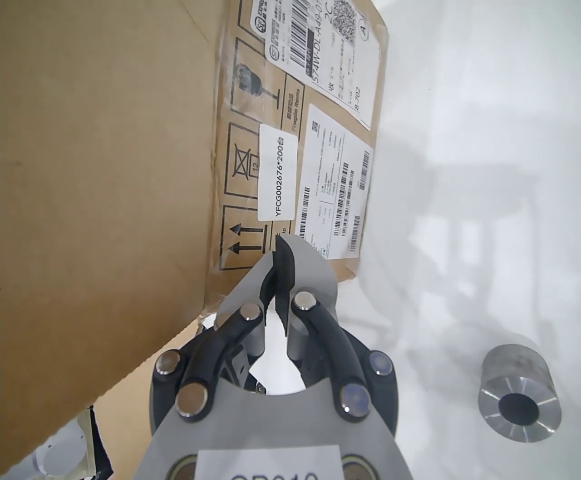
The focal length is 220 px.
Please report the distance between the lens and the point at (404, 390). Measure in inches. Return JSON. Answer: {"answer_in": 7.7}
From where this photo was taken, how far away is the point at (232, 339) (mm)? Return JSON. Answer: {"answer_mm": 78}
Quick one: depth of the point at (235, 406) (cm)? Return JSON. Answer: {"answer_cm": 6.3}
